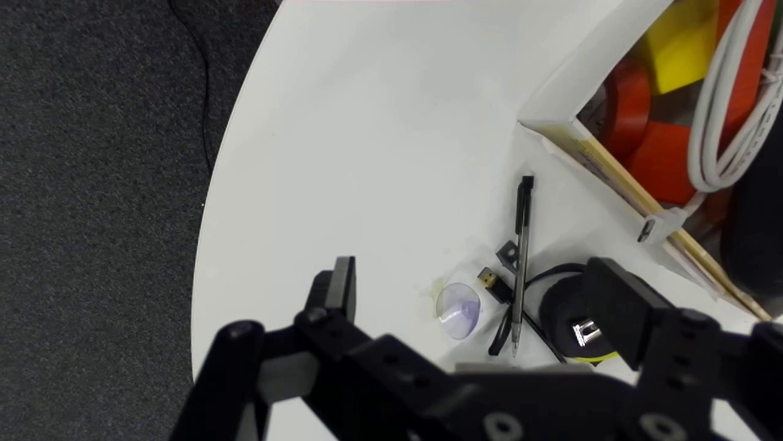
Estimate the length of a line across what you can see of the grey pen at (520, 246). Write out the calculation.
Real size ≈ 15.0 cm
Opposite edges: (512, 354), (526, 175)
Size in the image = sqrt((526 - 512)^2 + (354 - 175)^2) = 180 px
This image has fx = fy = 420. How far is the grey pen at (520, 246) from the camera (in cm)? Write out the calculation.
Distance = focal length * real size / size in the image = 420 * 15.0 / 180 = 35.0 cm
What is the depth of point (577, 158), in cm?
25.5
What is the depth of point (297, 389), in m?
0.111
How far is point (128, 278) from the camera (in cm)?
116.9
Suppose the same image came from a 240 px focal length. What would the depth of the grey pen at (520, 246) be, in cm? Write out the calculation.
Distance = focal length * real size / size in the image = 240 * 15.0 / 180 = 20.0 cm
